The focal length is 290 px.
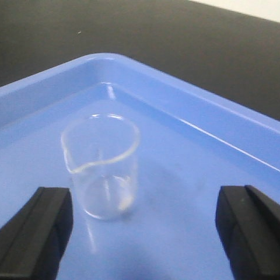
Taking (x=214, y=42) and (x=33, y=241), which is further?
(x=214, y=42)

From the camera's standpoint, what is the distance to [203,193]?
21.7 cm

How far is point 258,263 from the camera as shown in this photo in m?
0.074

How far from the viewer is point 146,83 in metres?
0.294

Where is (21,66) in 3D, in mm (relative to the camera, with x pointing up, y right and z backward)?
(91, -147, -361)

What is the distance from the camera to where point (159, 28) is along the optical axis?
48.0 cm

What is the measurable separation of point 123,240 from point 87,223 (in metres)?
0.027

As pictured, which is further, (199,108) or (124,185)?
(199,108)

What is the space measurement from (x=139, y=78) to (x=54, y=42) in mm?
191

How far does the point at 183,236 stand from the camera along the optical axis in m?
0.191

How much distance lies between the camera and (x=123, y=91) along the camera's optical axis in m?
0.315

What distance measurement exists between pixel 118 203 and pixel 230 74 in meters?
0.241

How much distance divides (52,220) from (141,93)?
0.227 m

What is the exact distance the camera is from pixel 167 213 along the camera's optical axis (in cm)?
20.4

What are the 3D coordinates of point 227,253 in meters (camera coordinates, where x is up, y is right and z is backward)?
(-0.038, 0.029, -0.098)

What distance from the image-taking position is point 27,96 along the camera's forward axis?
0.275 meters

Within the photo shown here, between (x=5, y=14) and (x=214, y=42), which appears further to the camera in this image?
(x=5, y=14)
